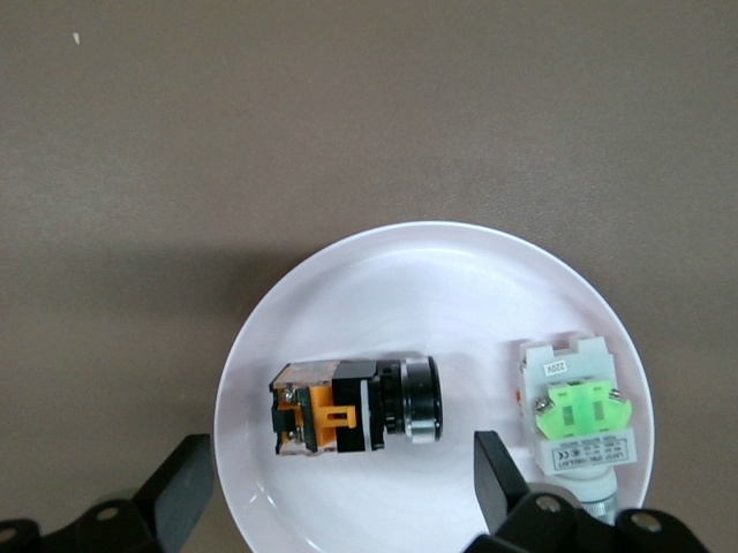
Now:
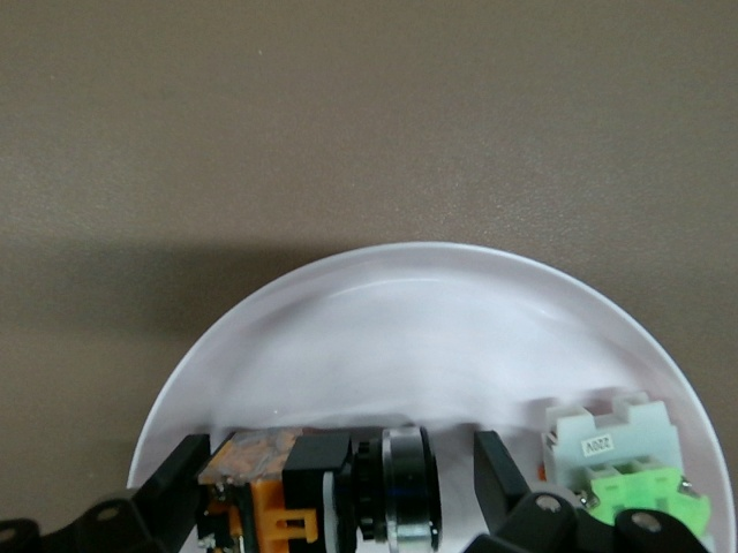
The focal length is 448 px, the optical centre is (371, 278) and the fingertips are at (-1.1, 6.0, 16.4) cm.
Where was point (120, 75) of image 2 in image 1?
[206, 98]
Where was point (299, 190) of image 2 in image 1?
[338, 183]
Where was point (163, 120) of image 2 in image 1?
[237, 132]
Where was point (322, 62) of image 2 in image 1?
[355, 88]
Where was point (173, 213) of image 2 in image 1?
[244, 203]
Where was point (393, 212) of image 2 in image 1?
[408, 200]
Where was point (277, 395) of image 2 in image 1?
[320, 339]
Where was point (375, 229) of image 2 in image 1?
[394, 213]
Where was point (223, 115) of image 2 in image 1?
[281, 128]
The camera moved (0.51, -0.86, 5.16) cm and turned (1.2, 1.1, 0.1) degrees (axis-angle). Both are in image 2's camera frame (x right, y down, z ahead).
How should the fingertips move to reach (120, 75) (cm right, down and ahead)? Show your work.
In image 1: (206, 98)
Lens distortion: small
Without the rotation = (206, 98) rotated by (-1.2, -1.1, -0.1) degrees = (197, 108)
Shift in x = 197 - 120 = 77 px
Pixels from centre = 197 - 371 = -174 px
Depth = (focal length * move right - pixels from centre * move ahead) / shift = (448 * 0.51 - (-174) * 5.16) / 77 = (228.48 - (-897.84)) / 77 = 1126.32 / 77 = 14.6 cm
Right of the camera ≈ -8.2 cm
Down from the camera ≈ -6.8 cm
From the fingertips = (right, down, depth) - fingertips = (-8.2, -6.8, 14.6) - (-1.1, 6.0, 16.4) = (-7.1, -12.8, -1.8) cm
Would the fingertips close on that exact spot? no
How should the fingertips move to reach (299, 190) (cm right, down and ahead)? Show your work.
In image 1: (338, 183)
Lens distortion: small
Without the rotation = (338, 183) rotated by (-1.2, -1.1, -0.1) degrees = (329, 193)
Shift in x = 329 - 299 = 30 px
Pixels from centre = 329 - 371 = -42 px
Depth = (focal length * move right - pixels from centre * move ahead) / shift = (448 * 0.51 - (-42) * 5.16) / 30 = (228.48 - (-216.72)) / 30 = 445.2 / 30 = 14.8 cm
Right of the camera = (x - centre x) * depth / focal length = (299 - 371) * 14.8 / 448 = -2.4 cm
Down from the camera = (y - centre y) * depth / focal length = (190 - 278) * 14.8 / 448 = -2.9 cm
From the fingertips = (right, down, depth) - fingertips = (-2.4, -2.9, 14.8) - (-1.1, 6.0, 16.4) = (-1.3, -8.9, -1.6) cm
Would the fingertips close on that exact spot? no
